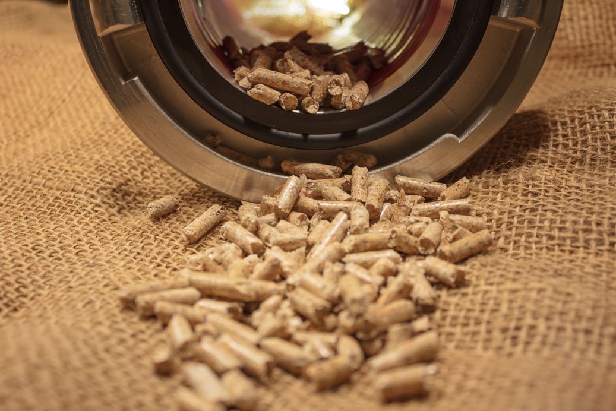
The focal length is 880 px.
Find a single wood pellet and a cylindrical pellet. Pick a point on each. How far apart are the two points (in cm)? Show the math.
Single wood pellet: pixel (164, 296), depth ≈ 26.3 cm
Cylindrical pellet: pixel (234, 287), depth ≈ 26.2 cm
Difference across the image ≈ 2.1 cm
Depth difference = 26.3 − 26.2 = 0.1 cm
Total distance = √(difference across the image² + depth difference²) = √(2.1² + 0.1²) = 2.1 cm
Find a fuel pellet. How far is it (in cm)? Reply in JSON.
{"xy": [407, 352], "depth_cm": 24.3}
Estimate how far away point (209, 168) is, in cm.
31.2
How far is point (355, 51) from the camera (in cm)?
34.7
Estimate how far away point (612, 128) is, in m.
0.321
